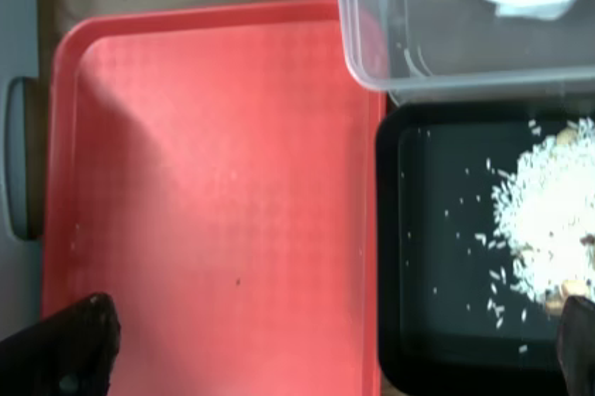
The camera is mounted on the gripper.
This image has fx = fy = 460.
Operator: How far to the side of the end effector does the red tray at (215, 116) lie? (in centimeters)
Robot: 10.1 to the left
Operator: How much more forward travel do the fingers need to be level with the red tray? (in centimeters) Leave out the unit.
Robot: 27.9
